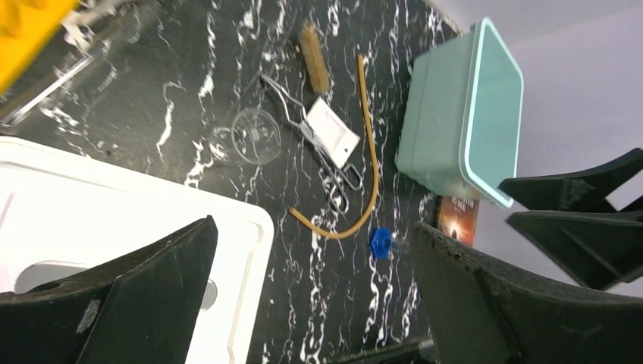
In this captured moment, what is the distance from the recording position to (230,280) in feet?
1.228

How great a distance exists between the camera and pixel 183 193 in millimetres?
345

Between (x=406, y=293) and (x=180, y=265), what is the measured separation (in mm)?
589

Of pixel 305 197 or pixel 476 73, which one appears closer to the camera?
pixel 305 197

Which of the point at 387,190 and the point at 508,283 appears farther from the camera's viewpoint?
the point at 387,190

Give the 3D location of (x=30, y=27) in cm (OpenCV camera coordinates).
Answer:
(-23.0, -12.7, 26.1)

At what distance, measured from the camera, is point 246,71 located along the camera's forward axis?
40.8cm

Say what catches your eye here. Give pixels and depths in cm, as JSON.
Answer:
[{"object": "table", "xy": [315, 288], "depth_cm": 47.5}]

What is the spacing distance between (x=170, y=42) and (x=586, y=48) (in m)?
0.885

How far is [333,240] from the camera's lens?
501 millimetres

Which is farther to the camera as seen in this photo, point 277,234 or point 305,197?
point 305,197

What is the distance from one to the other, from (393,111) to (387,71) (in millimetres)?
74

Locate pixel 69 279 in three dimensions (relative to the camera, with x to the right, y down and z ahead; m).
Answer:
(-0.061, 0.023, 0.080)

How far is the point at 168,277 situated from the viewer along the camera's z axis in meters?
0.102

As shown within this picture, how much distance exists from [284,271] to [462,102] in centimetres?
37.0

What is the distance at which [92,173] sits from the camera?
290mm

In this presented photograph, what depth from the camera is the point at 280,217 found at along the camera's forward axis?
1.437 feet

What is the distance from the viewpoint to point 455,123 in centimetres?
50.7
